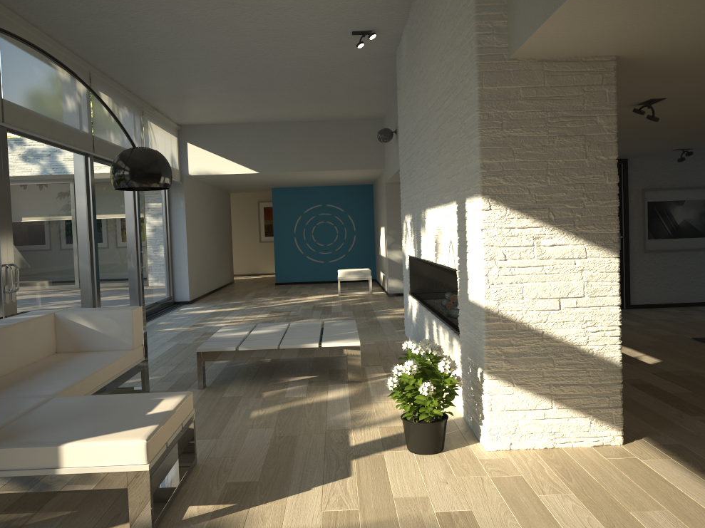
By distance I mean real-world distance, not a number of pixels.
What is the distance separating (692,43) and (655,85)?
904mm

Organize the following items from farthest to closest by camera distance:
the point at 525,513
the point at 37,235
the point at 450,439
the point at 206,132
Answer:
the point at 206,132 → the point at 37,235 → the point at 450,439 → the point at 525,513

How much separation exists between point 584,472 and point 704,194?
666 cm

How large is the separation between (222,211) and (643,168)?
9.09 m

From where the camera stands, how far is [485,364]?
10.4 ft

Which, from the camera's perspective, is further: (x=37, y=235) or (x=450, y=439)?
(x=37, y=235)

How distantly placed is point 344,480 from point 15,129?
412cm

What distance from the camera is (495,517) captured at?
8.10 ft

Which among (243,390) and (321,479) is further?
(243,390)

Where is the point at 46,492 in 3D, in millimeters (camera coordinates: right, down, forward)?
(-1384, 1035, 2861)

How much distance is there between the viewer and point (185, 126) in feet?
35.0

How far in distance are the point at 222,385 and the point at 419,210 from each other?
216 cm

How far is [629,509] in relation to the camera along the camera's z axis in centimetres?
250

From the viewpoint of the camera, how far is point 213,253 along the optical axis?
13076 mm

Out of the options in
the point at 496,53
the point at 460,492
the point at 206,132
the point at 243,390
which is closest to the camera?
the point at 460,492

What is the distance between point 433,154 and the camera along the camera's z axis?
4.53 m

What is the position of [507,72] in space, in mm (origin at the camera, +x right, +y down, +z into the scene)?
(763, -946, 3113)

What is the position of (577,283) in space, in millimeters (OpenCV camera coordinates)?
(1126, 99, 3169)

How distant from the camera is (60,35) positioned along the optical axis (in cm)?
583

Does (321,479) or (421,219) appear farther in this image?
(421,219)

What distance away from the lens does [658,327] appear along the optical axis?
6.77 meters

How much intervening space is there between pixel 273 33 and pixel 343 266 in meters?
8.63

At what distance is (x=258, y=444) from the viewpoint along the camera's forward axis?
11.2ft
